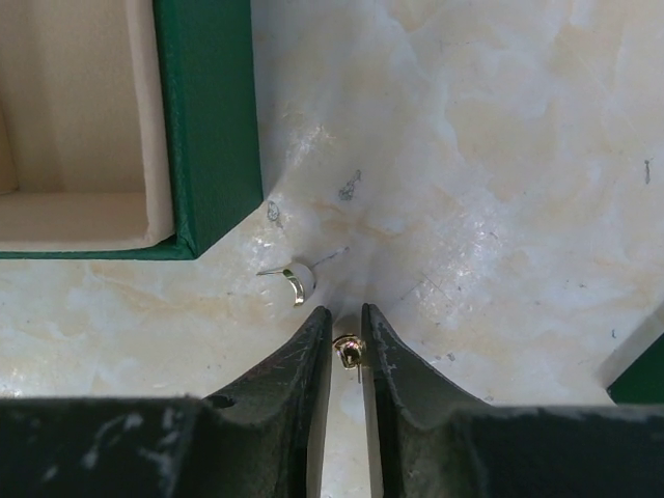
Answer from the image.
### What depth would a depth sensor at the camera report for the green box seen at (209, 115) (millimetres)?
93

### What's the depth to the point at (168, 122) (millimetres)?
80

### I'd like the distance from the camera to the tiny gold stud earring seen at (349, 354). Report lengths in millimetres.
154

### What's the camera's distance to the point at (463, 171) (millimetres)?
135

